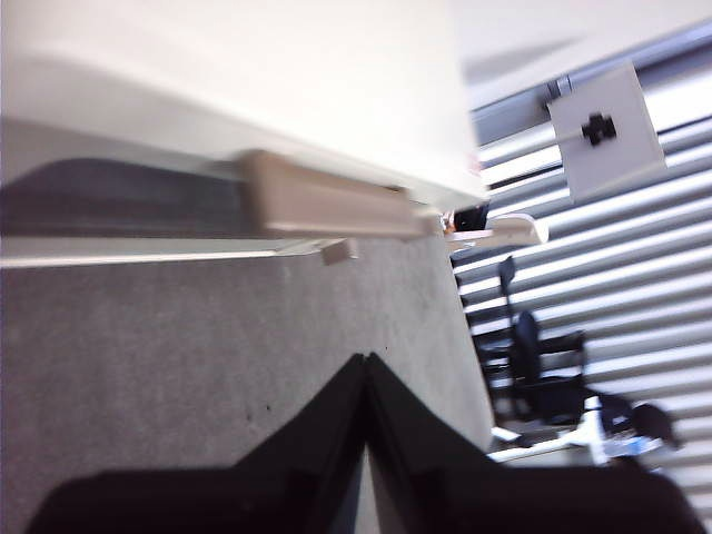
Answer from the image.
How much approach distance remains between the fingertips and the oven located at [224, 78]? ~0.040m
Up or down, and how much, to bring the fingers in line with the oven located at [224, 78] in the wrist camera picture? Up: 0.071m
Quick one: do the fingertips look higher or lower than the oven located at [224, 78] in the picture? Lower
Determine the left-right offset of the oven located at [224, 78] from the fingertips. Left: 0.038m
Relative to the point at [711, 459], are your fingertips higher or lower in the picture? Higher
